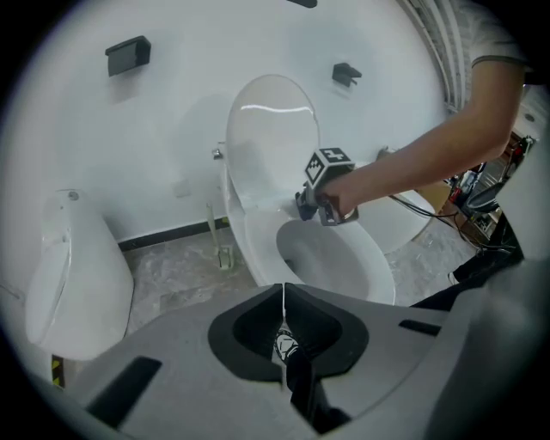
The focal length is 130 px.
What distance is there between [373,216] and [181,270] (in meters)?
1.223

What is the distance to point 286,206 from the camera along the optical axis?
1.448 ft

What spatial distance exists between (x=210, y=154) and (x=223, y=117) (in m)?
0.195

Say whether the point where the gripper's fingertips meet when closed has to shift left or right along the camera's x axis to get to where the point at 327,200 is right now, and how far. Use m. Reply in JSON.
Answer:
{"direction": "right", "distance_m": 0.091}

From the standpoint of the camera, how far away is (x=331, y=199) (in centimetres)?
25.0

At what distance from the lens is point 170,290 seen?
0.520m

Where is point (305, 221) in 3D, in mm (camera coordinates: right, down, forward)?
(90, 4, 451)

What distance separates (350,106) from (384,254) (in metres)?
1.109

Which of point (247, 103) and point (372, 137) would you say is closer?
point (247, 103)

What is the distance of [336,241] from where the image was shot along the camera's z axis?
40.7 cm

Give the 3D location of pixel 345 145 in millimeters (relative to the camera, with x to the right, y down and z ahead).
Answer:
(519, -597, 890)

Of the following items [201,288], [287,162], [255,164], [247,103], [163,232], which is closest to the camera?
[247,103]

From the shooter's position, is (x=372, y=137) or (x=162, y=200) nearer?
(x=162, y=200)

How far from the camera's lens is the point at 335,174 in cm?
23.6

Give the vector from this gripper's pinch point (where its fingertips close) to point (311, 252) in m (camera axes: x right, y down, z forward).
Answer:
(0.121, 0.078, 0.405)

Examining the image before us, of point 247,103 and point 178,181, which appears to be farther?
point 178,181

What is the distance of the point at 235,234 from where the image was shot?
36.5cm

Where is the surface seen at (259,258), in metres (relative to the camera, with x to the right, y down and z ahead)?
(-0.048, 0.087, 0.289)

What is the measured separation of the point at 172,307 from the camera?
1.507 feet

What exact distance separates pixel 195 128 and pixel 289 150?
467 millimetres

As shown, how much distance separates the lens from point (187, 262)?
0.657 metres

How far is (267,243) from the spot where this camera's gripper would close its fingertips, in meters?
0.226

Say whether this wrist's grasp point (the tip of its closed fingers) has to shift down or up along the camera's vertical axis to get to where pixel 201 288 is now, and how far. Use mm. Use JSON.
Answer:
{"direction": "down", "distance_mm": 297}

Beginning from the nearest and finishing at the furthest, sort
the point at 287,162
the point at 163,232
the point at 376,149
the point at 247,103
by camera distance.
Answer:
1. the point at 247,103
2. the point at 287,162
3. the point at 163,232
4. the point at 376,149

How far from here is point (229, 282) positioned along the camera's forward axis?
1.998ft

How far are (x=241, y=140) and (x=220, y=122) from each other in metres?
0.335

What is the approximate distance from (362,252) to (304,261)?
0.264 metres
